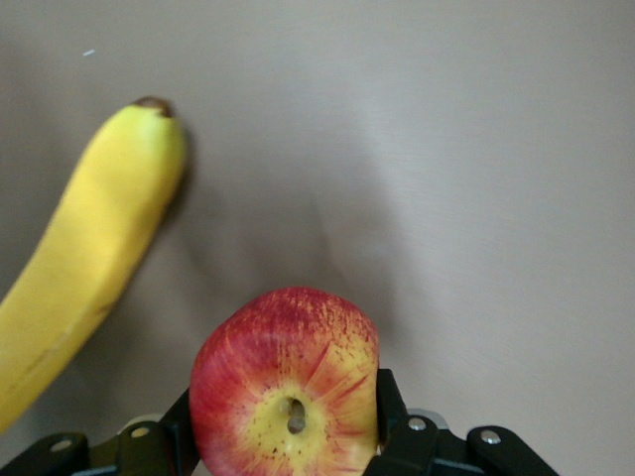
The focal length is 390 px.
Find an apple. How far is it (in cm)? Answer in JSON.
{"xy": [283, 401], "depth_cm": 12.0}
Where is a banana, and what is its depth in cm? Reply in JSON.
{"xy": [124, 180], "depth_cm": 16.1}
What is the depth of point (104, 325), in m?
0.213
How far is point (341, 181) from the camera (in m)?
0.194
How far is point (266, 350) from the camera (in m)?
0.119
